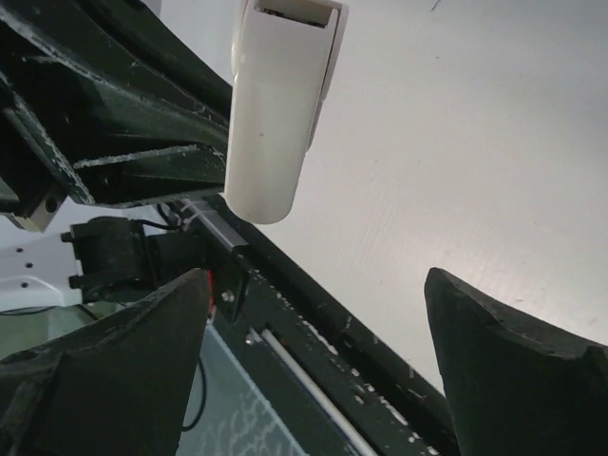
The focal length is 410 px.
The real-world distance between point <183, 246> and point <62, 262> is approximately 12.4 centimeters.
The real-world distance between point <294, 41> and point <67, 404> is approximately 8.8 centimeters.
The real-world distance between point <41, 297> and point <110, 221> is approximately 9.4 centimeters.
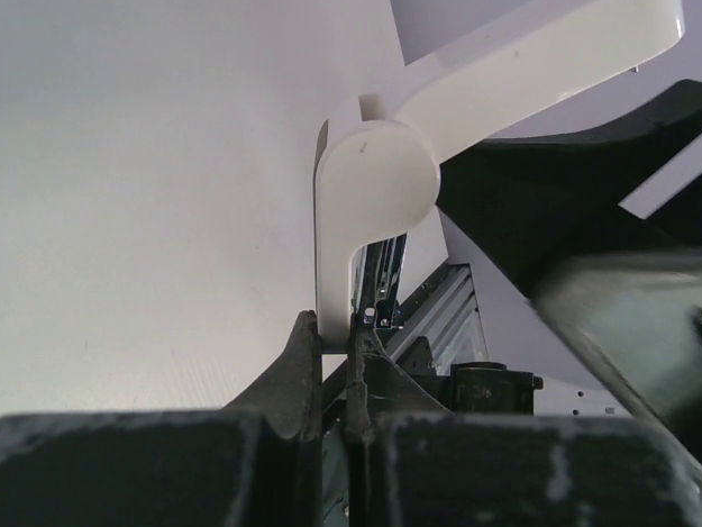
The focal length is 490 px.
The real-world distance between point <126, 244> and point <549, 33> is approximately 26.6 centimeters.
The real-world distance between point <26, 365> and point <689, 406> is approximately 27.3 centimeters.
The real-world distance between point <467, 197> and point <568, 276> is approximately 7.5 centimeters.
